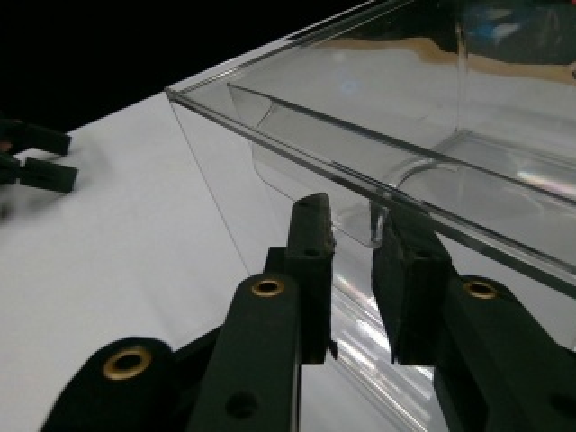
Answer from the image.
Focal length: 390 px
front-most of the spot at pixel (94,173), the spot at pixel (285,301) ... the spot at pixel (285,301)
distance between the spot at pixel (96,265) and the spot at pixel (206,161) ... 0.157 metres
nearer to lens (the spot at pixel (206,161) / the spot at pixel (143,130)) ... the spot at pixel (206,161)
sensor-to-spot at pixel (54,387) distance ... 0.205 metres
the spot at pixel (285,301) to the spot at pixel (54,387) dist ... 0.193 metres
